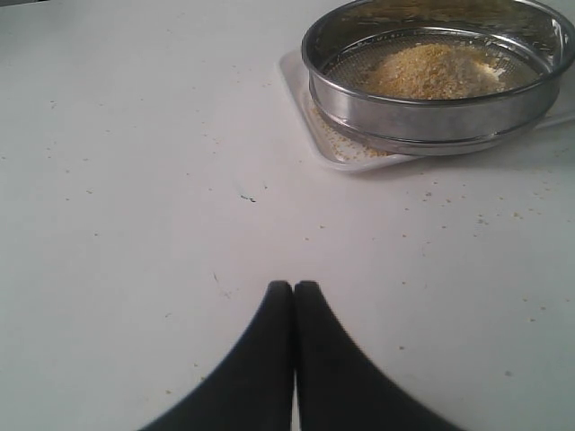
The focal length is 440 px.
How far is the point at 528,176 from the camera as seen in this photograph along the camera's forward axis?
0.32 metres

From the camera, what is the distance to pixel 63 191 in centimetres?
35.3

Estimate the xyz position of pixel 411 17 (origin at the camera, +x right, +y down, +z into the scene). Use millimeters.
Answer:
(126, -179, 447)

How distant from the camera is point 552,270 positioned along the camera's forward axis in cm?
25.9

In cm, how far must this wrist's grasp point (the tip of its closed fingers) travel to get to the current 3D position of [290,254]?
16.6

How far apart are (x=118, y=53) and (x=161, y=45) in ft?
0.17

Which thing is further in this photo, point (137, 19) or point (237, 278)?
point (137, 19)

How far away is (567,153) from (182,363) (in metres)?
0.30

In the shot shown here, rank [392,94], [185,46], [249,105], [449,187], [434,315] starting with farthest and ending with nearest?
1. [185,46]
2. [249,105]
3. [392,94]
4. [449,187]
5. [434,315]

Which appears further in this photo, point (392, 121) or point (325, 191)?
point (325, 191)

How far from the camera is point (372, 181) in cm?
32.8

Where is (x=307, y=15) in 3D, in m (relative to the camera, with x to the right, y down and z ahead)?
(0.026, -0.220, 0.543)

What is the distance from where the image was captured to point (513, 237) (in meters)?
0.28

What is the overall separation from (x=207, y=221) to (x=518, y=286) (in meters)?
0.20

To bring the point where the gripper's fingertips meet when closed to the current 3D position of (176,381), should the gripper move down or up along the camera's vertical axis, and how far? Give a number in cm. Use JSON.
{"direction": "down", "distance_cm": 6.5}

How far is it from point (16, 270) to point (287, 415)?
29.5 cm

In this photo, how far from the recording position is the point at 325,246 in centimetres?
28.7

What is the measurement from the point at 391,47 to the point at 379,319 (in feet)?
0.98

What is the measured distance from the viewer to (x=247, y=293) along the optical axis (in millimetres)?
267

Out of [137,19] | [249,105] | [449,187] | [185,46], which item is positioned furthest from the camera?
[137,19]

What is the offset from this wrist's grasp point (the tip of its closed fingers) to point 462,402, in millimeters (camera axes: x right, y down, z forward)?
(81, 66, 90)

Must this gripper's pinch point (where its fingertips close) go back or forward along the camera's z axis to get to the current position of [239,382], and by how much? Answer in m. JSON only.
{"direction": "back", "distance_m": 0.048}

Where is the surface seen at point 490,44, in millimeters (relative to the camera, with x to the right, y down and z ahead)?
(191, -141, 416)

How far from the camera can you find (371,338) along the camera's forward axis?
9.37 inches

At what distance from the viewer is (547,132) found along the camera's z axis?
34.8 cm

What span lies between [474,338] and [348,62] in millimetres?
292

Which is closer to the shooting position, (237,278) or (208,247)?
(237,278)
